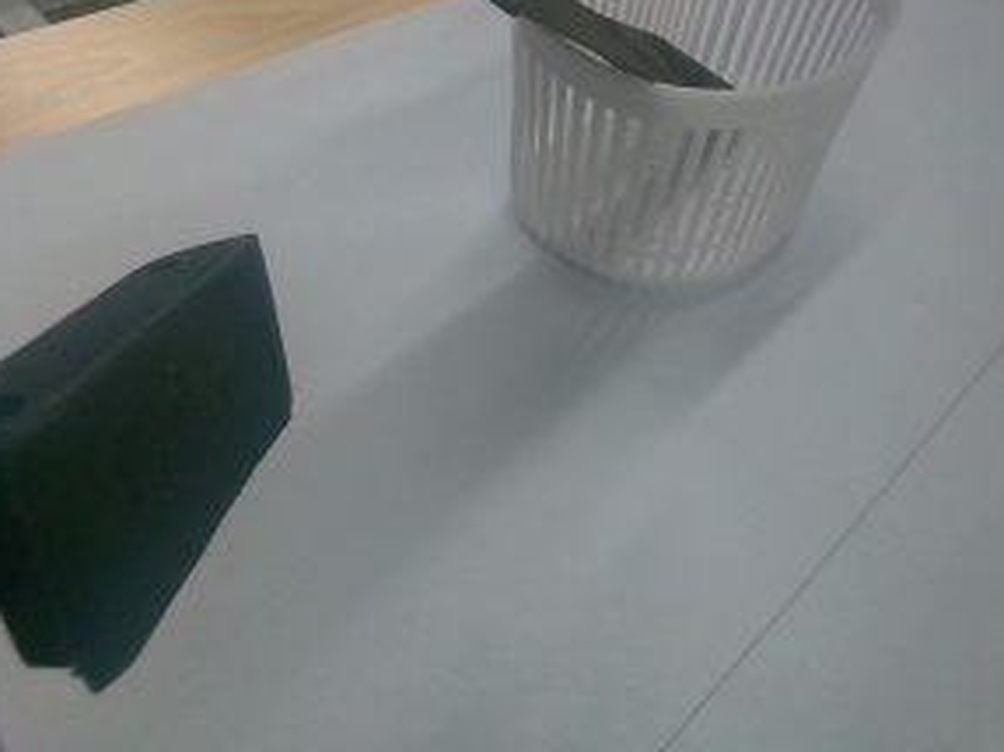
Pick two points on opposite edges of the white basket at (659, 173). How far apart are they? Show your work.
True size: about 10.4 cm
Opposite edges: (515, 99), (851, 99)
Apparent size = 851 - 515 = 336 px
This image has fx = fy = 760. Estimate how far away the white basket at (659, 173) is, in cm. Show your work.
Distance = focal length * true size / apparent size = 760 * 10.4 / 336 = 23.5 cm
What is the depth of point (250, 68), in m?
0.32
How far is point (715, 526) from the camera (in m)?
0.23
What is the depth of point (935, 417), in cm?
26.7
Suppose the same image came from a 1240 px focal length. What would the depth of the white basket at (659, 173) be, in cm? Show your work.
Distance = focal length * true size / apparent size = 1240 * 10.4 / 336 = 38.4 cm
